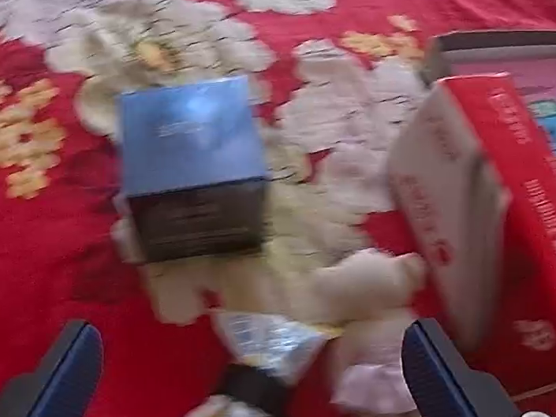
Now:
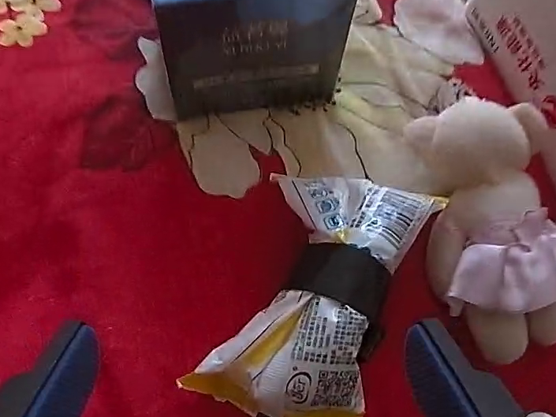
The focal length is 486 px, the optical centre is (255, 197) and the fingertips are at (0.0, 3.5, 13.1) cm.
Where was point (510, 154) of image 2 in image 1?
[390, 298]
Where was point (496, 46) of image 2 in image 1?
[402, 196]
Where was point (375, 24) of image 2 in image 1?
[300, 182]
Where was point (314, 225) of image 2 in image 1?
[233, 351]
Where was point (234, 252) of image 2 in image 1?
[180, 365]
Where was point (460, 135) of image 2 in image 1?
[349, 284]
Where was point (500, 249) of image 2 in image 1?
[376, 368]
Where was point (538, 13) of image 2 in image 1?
[431, 172]
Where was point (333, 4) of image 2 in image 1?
[252, 189]
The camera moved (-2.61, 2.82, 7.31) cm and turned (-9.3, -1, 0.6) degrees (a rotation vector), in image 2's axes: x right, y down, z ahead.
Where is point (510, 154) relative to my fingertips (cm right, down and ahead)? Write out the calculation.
Same point in image 1: (390, 298)
Lens distortion: too large to triangulate
Depth ≈ 17.4 cm
Right of the camera ≈ 10.2 cm
Down from the camera ≈ -1.7 cm
Offset = (right, down, depth) - fingertips = (10.2, -1.7, 17.4) - (0.0, 3.5, 13.1) = (10.2, -5.2, 4.3) cm
Would closing now pinch that exact spot? no
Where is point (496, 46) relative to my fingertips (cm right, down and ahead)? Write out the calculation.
Same point in image 1: (402, 196)
Lens distortion: too large to triangulate
Depth ≈ 22.2 cm
Right of the camera ≈ 12.5 cm
Down from the camera ≈ -7.9 cm
Offset = (right, down, depth) - fingertips = (12.5, -7.9, 22.2) - (0.0, 3.5, 13.1) = (12.5, -11.4, 9.1) cm
Would closing now pinch that exact spot? no
